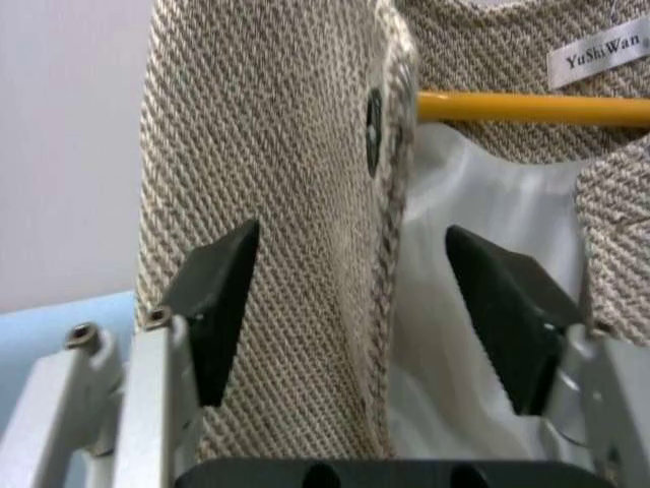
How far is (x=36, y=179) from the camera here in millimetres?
567

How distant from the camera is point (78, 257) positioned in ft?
1.967

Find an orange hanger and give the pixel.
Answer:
(528, 108)

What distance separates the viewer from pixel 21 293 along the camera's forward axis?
584mm

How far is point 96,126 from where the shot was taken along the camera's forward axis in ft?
1.901

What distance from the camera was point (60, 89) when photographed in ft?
1.832

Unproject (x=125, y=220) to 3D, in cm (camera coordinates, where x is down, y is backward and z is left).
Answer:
(-3.6, -60.9, 36.6)

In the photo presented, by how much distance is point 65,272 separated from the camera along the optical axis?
1.962 ft

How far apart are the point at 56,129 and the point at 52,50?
0.097m

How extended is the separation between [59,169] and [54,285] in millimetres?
159

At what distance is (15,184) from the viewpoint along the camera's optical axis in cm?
55.9

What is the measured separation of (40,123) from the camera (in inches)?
21.99

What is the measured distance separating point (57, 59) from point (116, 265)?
10.95 inches

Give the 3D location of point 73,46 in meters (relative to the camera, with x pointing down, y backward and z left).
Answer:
(-0.253, -0.553, 0.421)

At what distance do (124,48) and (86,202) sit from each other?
0.217 meters
